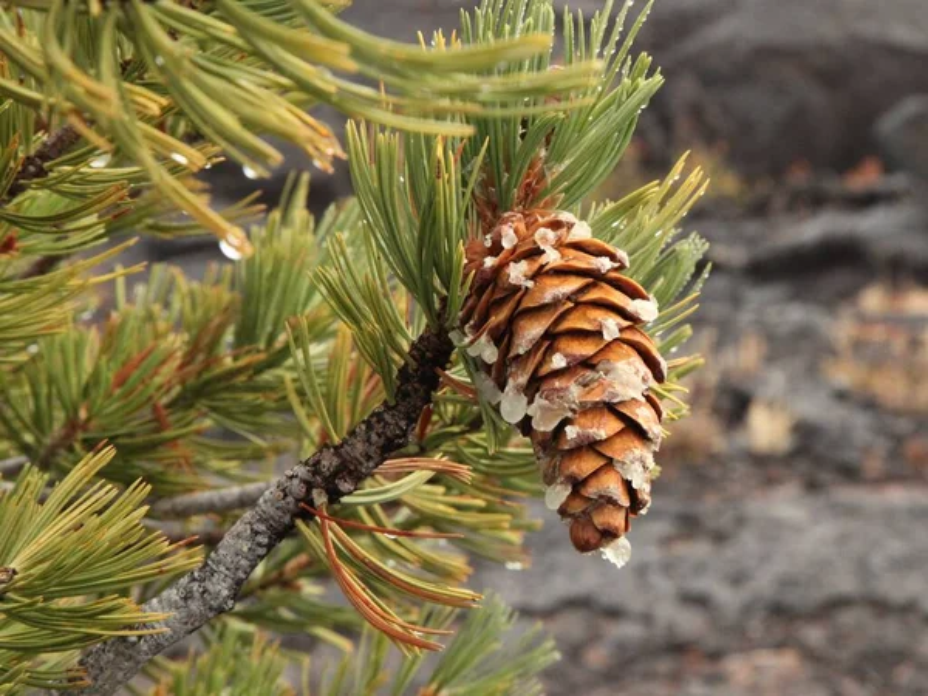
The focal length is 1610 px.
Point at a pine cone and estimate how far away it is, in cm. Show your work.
Pixel: (569, 365)
Endpoints: (523, 214), (625, 560)
Size in pixels = √((625 - 523)² + (560 - 214)²) = 361 px
Actual size ≈ 10.0 cm
Depth = focal length · actual size / size in pixels = 1610 · 10.0 / 361 = 44.6 cm
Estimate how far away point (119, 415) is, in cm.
64.2
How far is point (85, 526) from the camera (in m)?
0.459
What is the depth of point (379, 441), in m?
0.478
